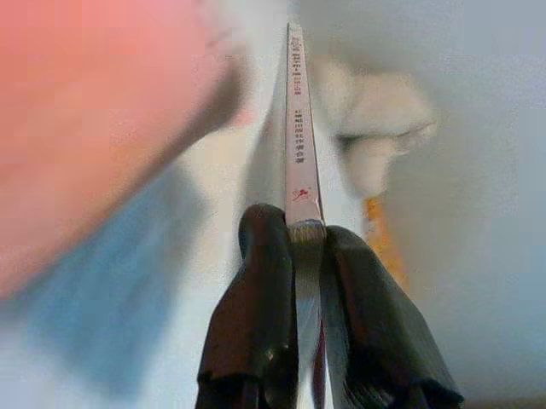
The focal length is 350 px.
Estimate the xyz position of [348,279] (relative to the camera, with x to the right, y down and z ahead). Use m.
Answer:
(0.015, 0.016, 0.073)

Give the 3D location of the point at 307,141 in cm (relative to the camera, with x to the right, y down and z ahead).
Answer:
(1.2, -2.4, 12.9)

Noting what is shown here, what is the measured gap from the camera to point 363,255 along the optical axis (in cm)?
7.8

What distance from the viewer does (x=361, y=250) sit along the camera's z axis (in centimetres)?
8.0

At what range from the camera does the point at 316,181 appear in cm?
10.8

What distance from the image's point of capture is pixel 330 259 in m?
0.08

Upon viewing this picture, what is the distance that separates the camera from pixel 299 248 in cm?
9.4

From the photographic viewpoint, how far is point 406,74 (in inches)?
34.69

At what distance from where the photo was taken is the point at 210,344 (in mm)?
64

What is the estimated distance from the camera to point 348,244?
0.272 ft

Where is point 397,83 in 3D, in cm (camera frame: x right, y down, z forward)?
(31.0, -31.2, 87.9)

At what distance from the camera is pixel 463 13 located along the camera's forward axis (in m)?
0.81
